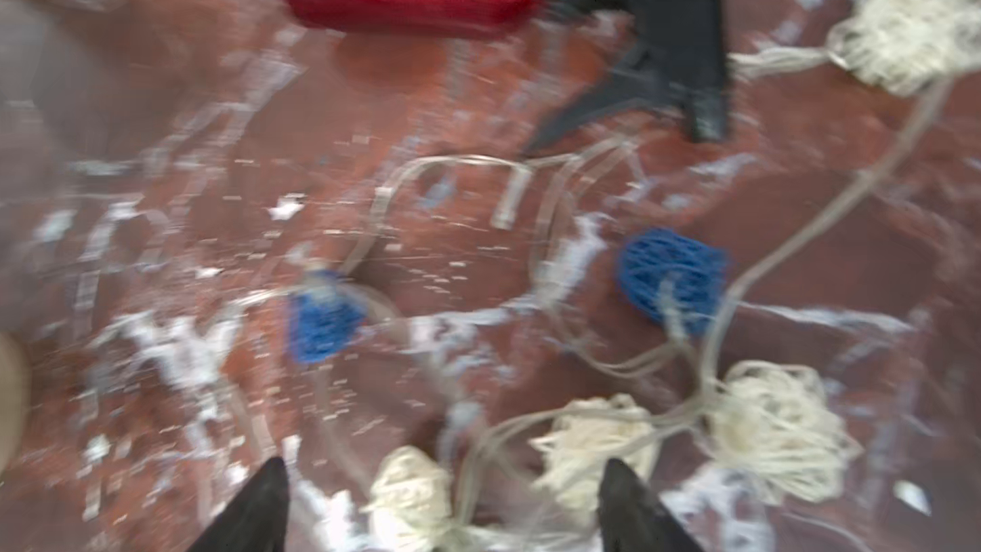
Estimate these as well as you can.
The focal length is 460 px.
**Question:** Where's the blue ball @ column 660, row 254 relative to the claw, left or right?
**Answer:** right

**Question:** From the fingertips, how far forward (along the gripper axis) is the blue ball @ column 660, row 254? In cm, please. A rough figure will do. Write numbers in words.
**Answer:** seven centimetres

